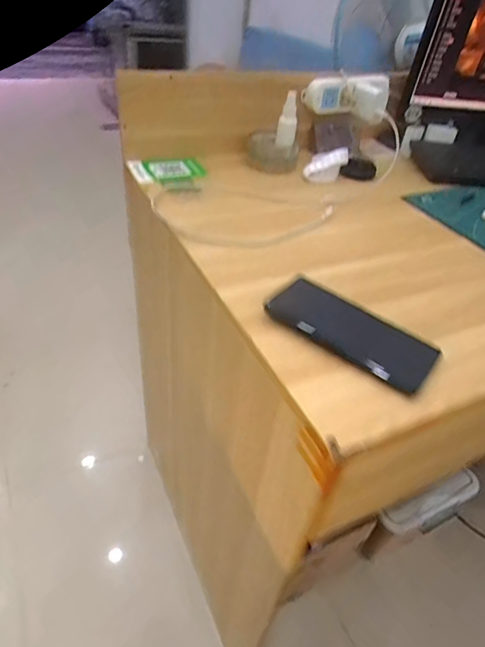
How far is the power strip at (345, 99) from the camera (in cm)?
80.4
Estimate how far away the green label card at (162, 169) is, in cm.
71.5
